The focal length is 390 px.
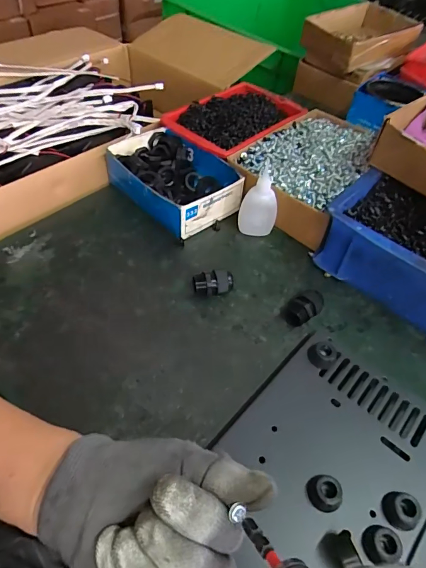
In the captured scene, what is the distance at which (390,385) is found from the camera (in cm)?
35.5

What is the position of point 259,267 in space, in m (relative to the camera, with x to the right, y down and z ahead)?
(0.054, -0.020, 0.454)

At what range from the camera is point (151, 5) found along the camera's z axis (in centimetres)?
234.4

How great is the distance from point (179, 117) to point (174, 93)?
246mm

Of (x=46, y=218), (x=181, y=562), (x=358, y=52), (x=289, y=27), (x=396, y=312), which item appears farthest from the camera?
(x=289, y=27)

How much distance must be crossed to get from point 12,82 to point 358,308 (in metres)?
0.632

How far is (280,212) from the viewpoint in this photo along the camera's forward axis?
478mm

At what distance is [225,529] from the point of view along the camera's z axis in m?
0.187

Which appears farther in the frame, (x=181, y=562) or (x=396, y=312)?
(x=396, y=312)

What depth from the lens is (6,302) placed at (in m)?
0.396

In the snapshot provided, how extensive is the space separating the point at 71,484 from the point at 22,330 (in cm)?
20.8

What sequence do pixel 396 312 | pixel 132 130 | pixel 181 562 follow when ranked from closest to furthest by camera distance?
1. pixel 181 562
2. pixel 396 312
3. pixel 132 130

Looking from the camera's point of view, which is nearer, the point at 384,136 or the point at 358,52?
the point at 384,136

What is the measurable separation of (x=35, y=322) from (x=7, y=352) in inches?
1.51

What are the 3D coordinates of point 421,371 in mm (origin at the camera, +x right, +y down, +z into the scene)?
(206, 86, 382)

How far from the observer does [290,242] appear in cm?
48.5

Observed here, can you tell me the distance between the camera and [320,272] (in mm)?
461

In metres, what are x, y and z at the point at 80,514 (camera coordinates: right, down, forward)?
(-0.071, 0.124, 0.207)

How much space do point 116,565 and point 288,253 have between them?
1.188 feet

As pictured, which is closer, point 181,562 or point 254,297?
point 181,562

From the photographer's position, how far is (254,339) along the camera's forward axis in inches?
15.54

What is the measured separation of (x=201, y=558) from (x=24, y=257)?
0.370 m

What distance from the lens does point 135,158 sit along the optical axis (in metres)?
0.519
